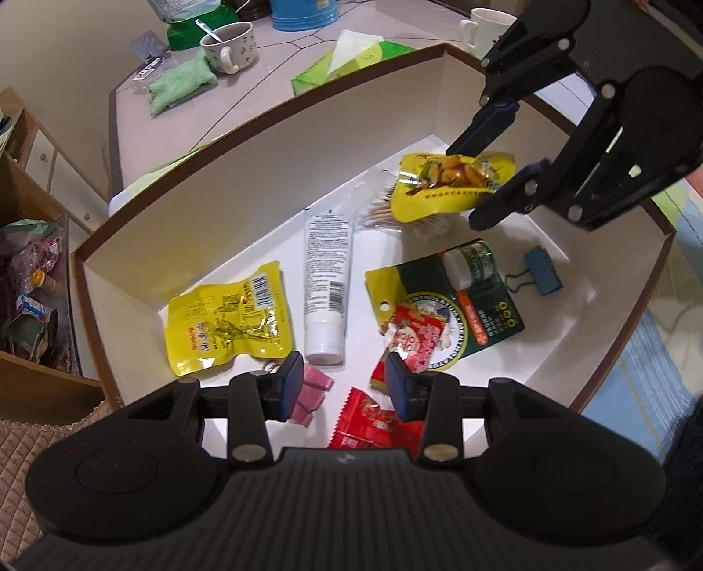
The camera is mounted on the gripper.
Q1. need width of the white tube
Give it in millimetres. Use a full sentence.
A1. Edge to edge, the white tube spans 32 mm.

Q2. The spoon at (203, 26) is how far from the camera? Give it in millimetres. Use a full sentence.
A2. The distance between the lens and the spoon at (203, 26) is 377 mm.

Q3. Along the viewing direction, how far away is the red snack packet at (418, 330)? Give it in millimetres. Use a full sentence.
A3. The camera sees the red snack packet at (418, 330) at a depth of 238 mm.

